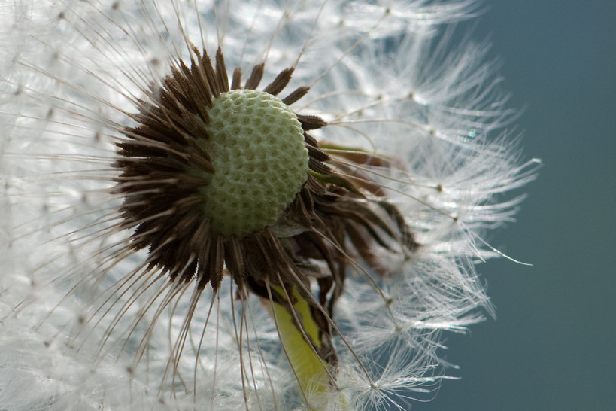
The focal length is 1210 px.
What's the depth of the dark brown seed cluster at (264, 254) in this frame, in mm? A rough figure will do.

66 mm

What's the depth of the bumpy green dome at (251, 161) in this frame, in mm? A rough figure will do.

65 mm

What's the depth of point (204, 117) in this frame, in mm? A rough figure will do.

66 mm

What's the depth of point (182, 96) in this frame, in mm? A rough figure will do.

66 mm

